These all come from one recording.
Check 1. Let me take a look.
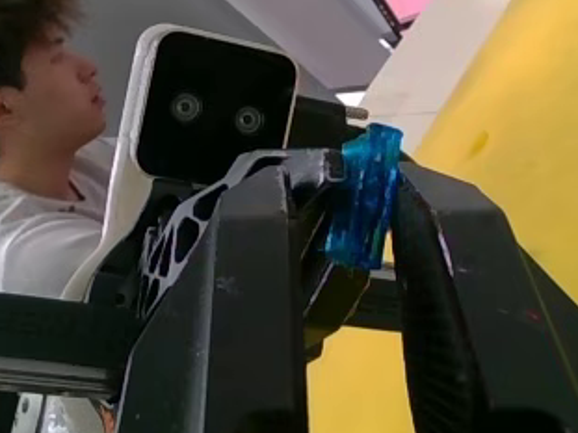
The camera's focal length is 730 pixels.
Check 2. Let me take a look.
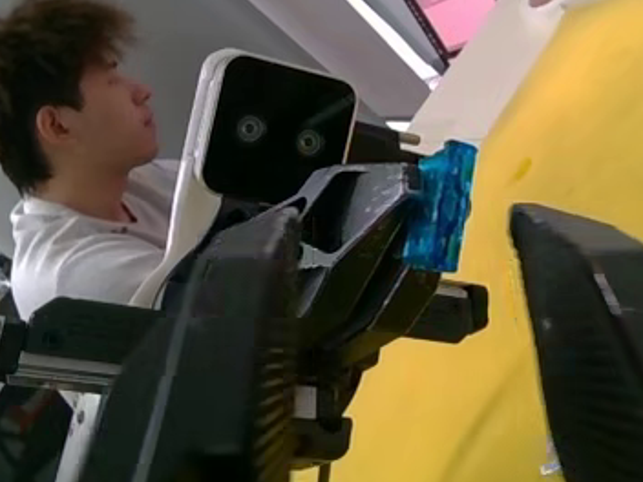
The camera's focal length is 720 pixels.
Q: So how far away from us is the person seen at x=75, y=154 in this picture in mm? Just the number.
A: 895
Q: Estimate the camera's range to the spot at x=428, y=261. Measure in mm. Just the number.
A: 118
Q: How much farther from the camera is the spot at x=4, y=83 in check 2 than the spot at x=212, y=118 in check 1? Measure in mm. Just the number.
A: 657
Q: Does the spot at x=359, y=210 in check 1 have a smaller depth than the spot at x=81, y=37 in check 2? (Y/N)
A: Y
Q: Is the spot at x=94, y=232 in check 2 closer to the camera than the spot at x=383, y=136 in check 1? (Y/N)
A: N
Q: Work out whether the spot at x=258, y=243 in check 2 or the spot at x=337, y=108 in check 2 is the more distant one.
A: spot at x=337, y=108 in check 2
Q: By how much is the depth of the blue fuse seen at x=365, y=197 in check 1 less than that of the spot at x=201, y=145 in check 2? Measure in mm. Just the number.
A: 117
